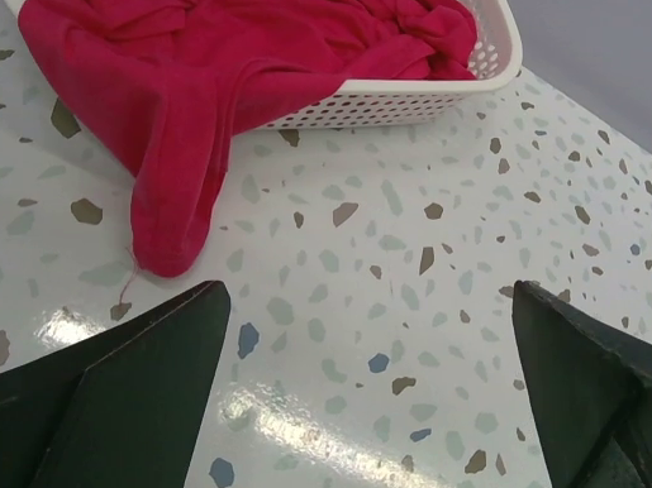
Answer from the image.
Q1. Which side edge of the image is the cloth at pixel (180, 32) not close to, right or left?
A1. Right

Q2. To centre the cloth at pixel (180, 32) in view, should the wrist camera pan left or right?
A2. Left

